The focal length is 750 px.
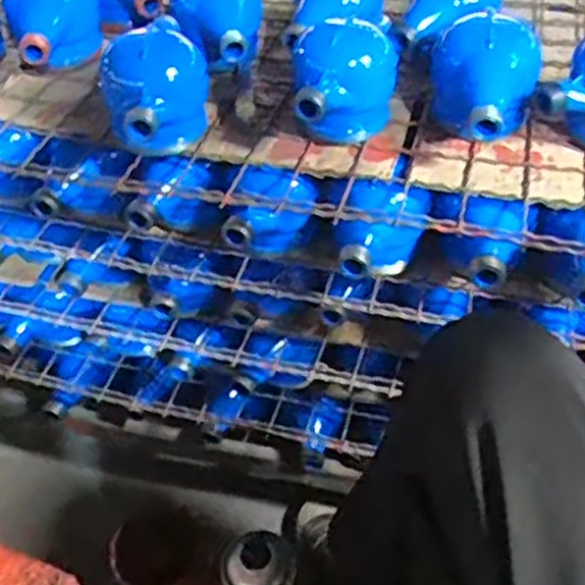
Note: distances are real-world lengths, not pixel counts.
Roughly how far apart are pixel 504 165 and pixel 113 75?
1.026ft

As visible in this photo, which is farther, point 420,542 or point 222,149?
point 420,542

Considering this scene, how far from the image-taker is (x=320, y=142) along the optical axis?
2.003 ft

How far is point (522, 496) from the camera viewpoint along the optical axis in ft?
1.335

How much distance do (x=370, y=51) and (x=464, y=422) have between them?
0.991ft

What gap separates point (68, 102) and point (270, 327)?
27.9cm

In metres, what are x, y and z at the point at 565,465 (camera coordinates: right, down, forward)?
(0.144, 0.090, 0.406)

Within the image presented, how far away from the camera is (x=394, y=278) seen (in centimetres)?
62.7

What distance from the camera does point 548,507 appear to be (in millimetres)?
403

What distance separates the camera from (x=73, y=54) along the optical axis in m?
0.670

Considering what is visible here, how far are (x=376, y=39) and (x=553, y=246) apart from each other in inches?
8.27

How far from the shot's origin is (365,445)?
73.6 centimetres

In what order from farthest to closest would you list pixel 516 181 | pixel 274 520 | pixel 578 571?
pixel 274 520
pixel 516 181
pixel 578 571

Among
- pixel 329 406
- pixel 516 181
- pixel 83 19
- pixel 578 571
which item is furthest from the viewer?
pixel 329 406

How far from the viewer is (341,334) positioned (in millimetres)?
715

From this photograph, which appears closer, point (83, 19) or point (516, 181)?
point (516, 181)

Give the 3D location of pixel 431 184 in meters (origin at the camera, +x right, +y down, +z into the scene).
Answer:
(0.106, -0.082, 0.566)

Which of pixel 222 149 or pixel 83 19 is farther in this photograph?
pixel 83 19

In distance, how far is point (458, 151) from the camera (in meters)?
0.594

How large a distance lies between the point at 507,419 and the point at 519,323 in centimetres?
6.0

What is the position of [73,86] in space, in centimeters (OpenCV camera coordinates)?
(-20.2, -19.0, 67.4)

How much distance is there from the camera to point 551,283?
0.605 metres

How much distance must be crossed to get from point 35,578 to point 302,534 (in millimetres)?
291
